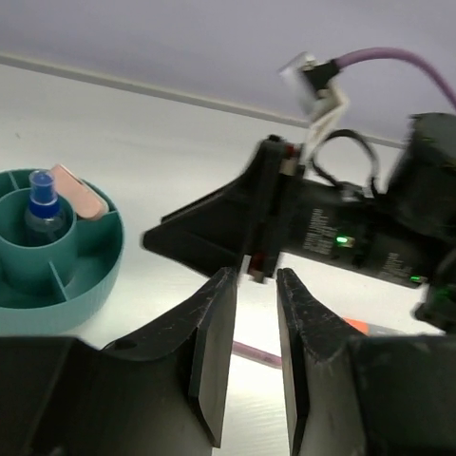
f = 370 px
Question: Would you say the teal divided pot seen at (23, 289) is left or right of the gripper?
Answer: Looks like left.

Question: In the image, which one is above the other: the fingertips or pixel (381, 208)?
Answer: Pixel (381, 208) appears above the fingertips in the image.

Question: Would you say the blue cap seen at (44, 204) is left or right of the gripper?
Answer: Looks like left.

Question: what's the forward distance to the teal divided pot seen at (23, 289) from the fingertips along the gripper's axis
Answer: Looks like 9.6 cm.

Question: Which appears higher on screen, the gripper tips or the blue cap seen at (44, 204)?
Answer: The blue cap seen at (44, 204) is higher in the image.

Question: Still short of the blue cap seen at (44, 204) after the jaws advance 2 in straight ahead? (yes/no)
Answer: Yes.

